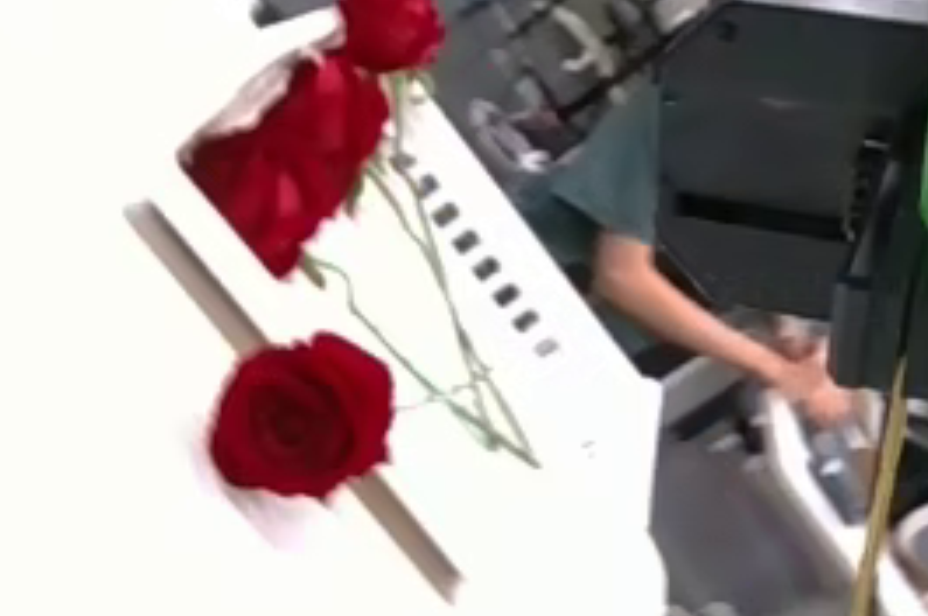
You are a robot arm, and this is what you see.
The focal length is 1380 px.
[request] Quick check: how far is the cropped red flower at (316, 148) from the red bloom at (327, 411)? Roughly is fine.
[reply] around 8 inches
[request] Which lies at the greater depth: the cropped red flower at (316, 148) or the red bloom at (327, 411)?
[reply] the cropped red flower
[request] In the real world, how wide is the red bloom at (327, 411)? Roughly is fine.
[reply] around 3 inches
